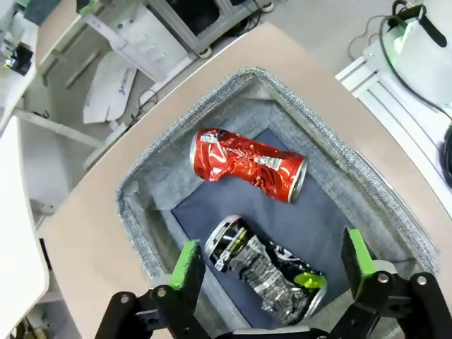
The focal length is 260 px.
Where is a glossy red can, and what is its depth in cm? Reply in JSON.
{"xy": [248, 163], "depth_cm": 26.0}
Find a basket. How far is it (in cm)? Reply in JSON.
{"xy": [417, 243], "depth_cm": 15.9}
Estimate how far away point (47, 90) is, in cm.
206.7
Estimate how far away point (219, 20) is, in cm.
124.5
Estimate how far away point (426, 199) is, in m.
0.23
